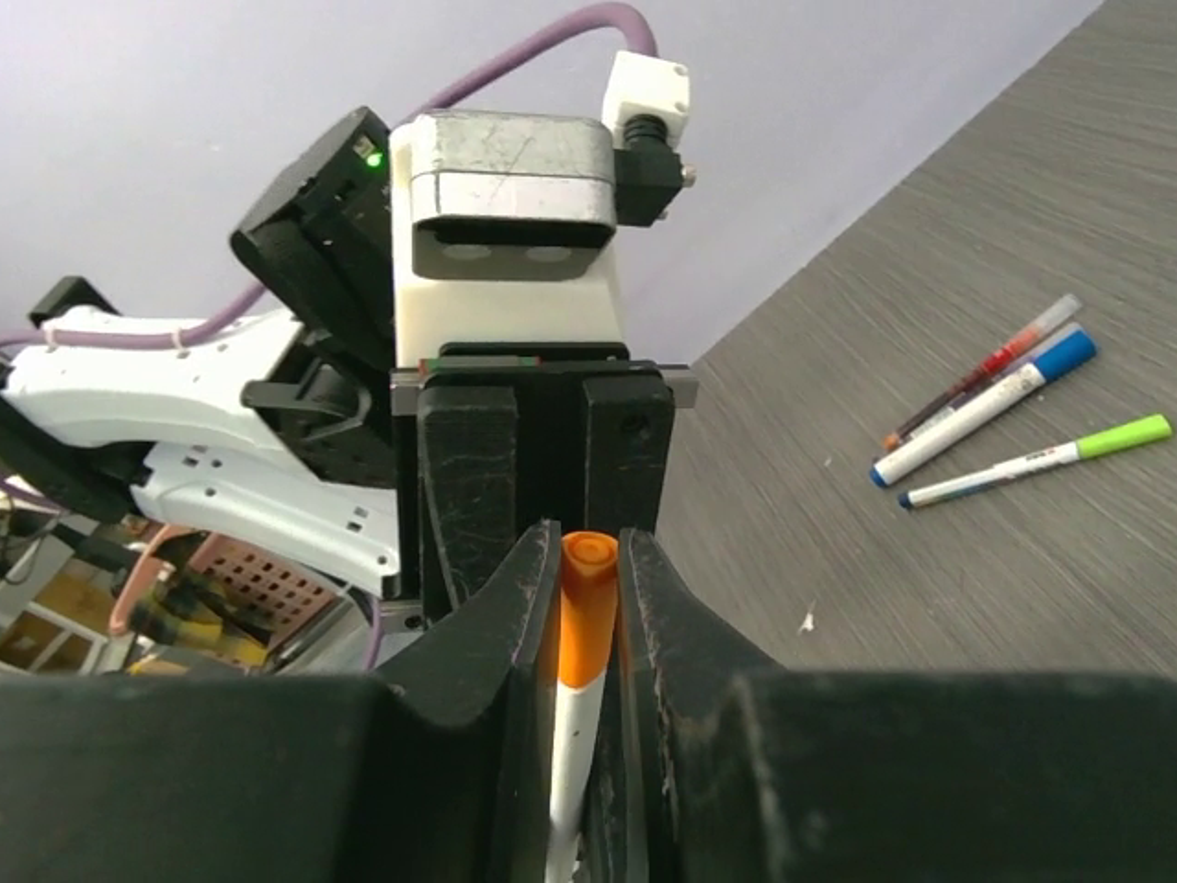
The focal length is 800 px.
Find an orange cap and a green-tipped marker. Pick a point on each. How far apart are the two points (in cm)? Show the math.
Orange cap: at (587, 571), depth ≈ 14.0 cm
Green-tipped marker: at (1146, 431), depth ≈ 39.3 cm
Gap across the image ≈ 27.5 cm
Depth gap = 39.3 − 14.0 = 25.3 cm
Distance = √(gap across the image² + depth gap²) = √(27.5² + 25.3²) = 37.4 cm
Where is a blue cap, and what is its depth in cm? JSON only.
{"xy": [1074, 350], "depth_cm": 44.6}
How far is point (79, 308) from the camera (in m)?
0.40
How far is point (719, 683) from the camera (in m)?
0.08
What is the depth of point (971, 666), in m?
0.40
